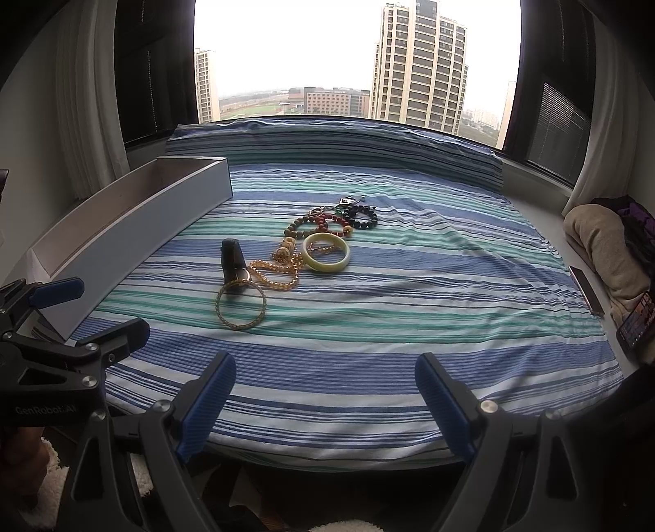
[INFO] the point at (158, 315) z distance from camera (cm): 29.8
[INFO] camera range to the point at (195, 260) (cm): 38.2
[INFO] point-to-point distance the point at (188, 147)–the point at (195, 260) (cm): 58.7
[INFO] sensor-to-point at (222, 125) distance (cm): 68.3
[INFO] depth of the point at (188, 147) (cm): 69.0
